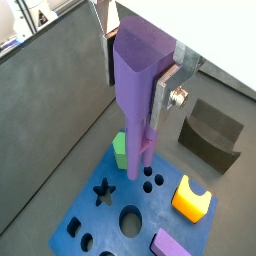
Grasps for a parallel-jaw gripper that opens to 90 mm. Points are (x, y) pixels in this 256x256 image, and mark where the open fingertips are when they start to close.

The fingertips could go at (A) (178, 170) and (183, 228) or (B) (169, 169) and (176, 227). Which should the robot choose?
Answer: A

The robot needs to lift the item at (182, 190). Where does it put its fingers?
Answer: [[169, 193], [210, 211]]

